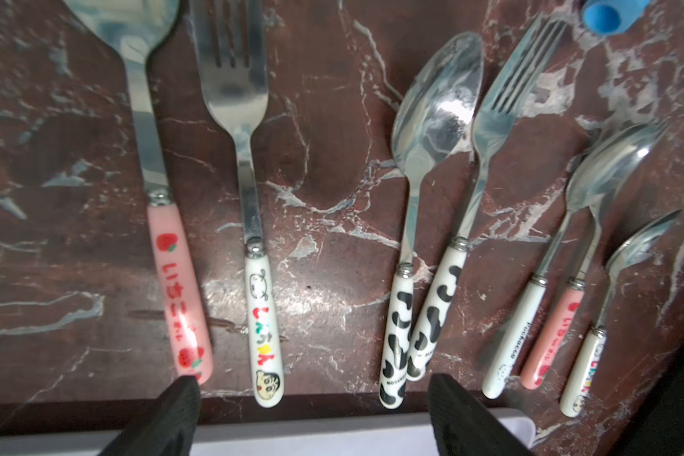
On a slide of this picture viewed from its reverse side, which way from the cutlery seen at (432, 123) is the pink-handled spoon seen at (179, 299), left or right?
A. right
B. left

A. right

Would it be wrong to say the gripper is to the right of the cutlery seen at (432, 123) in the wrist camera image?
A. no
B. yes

B. yes

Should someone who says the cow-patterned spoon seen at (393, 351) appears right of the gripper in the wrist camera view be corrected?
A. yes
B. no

B. no

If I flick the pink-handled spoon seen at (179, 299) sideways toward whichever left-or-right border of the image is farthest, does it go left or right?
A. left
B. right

B. right

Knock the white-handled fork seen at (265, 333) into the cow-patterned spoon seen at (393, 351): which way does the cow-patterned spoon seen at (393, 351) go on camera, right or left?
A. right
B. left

A. right

